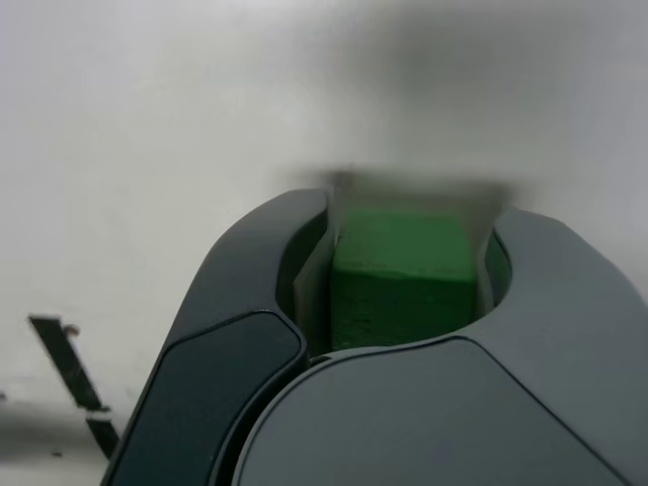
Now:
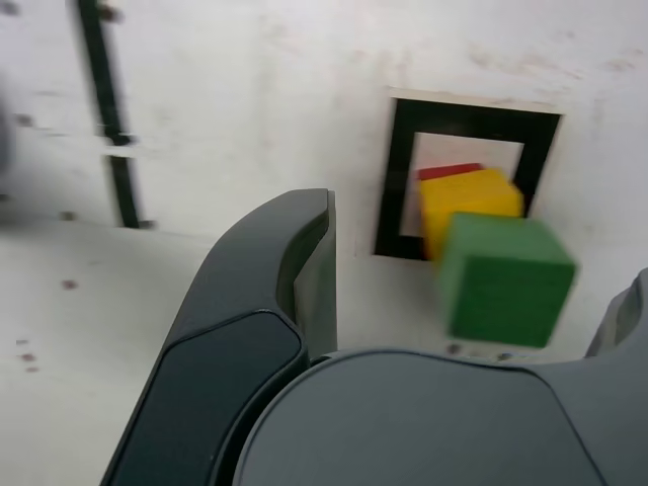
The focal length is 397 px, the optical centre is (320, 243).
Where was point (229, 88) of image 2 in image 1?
hidden
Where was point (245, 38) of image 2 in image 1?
hidden
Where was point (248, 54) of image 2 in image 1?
hidden
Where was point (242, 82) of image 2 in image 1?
hidden
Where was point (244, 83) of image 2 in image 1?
hidden
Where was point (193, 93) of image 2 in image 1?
hidden
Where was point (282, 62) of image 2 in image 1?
hidden
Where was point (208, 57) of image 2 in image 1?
hidden
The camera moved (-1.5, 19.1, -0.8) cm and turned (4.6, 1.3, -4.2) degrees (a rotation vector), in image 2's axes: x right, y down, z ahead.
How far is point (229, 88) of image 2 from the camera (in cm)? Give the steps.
Match in image 1: hidden, so can't triangulate
Estimated depth ≈ 22.7 cm
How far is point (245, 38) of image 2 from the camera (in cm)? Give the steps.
Match in image 1: hidden, so can't triangulate
Estimated depth ≈ 21.4 cm
